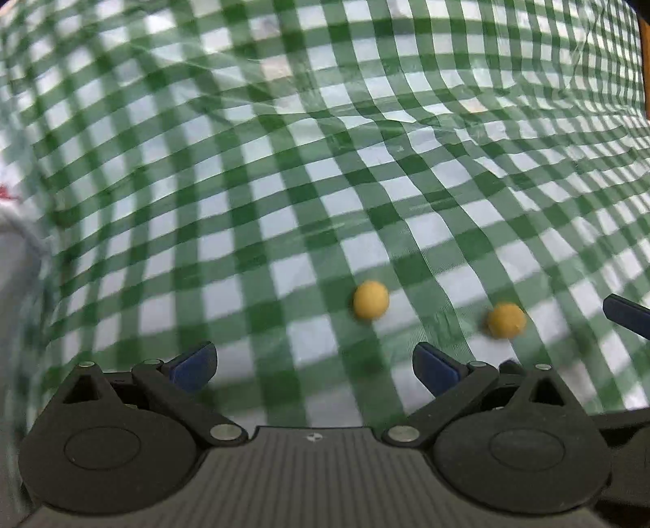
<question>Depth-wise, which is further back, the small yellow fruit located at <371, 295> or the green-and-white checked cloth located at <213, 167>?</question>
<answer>Of the two, the small yellow fruit located at <371, 295> and the green-and-white checked cloth located at <213, 167>, the farther is the green-and-white checked cloth.</answer>
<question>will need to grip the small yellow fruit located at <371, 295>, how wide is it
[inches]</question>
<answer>The small yellow fruit located at <371, 295> is approximately 1.0 inches in width.</answer>
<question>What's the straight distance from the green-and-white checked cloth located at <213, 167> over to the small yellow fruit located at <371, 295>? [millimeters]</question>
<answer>The 3D distance between the green-and-white checked cloth located at <213, 167> and the small yellow fruit located at <371, 295> comes to 242 millimeters.</answer>
